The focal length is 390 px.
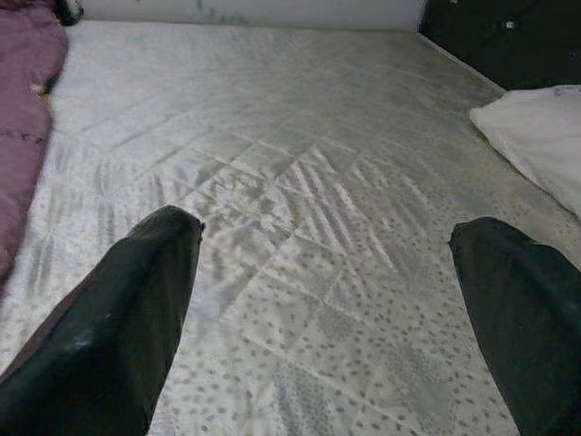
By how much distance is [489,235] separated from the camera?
86mm

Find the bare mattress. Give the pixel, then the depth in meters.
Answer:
[277,178], 0.697 meters

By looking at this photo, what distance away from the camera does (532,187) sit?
0.792 m

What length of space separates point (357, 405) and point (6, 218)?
511mm

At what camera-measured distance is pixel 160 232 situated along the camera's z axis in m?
0.079

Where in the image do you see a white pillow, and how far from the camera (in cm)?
(547, 148), 77.4 cm

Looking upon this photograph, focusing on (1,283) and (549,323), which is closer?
(549,323)

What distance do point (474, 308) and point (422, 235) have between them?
56.8 cm

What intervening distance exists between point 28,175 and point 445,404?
667mm

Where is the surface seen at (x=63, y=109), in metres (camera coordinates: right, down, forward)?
(-0.457, -0.218, 0.778)

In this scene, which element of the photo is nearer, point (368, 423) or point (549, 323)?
point (549, 323)

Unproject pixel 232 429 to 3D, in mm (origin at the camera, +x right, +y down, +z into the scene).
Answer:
(-58, 212, 391)

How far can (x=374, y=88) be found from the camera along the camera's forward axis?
105.5cm

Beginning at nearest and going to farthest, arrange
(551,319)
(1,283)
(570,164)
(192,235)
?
1. (551,319)
2. (192,235)
3. (1,283)
4. (570,164)

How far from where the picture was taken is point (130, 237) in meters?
0.077

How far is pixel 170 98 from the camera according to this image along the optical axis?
34.01 inches

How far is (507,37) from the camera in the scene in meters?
1.128

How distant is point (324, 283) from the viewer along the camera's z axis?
1.764 feet

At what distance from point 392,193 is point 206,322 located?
410 millimetres
